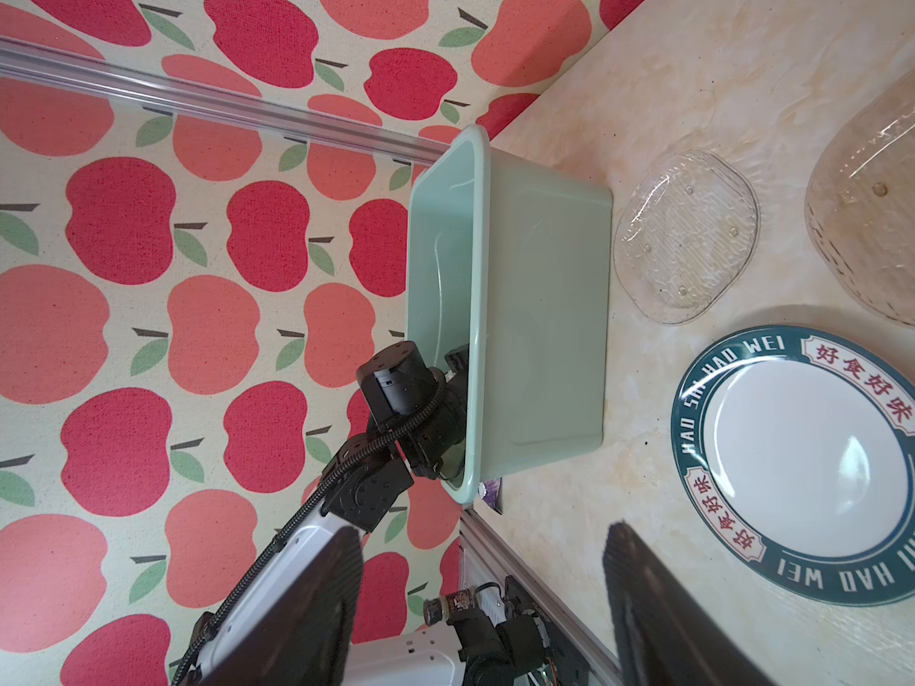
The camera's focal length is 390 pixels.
Assume the gripper stays where it is. Does the mint-green bin at 507,251 need to move right to align with it? (Y/N)
Answer:
N
The lettered plate at 814,447 is the destination. Which way should the mint-green bin at 507,251 be pushed: left or right?
Answer:
Right
If the lettered plate at 814,447 were slid to the mint-green bin at 507,251, which way would it move in the image, down or up?
Answer:
Up
